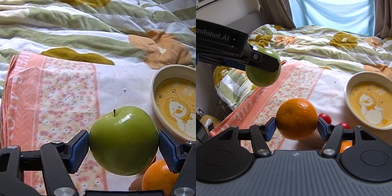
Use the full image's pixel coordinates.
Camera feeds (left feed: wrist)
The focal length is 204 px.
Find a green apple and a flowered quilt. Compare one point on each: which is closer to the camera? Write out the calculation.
Green apple: pixel (124, 140), depth ≈ 12.9 cm
Flowered quilt: pixel (46, 16), depth ≈ 74.3 cm
Comparison: 12.9 < 74.3
Answer: green apple
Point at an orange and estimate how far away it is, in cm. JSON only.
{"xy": [159, 176], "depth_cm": 18.4}
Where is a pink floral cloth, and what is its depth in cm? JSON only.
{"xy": [62, 95], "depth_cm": 36.4}
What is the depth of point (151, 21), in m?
0.909
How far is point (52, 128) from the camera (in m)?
0.318
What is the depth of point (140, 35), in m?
0.873
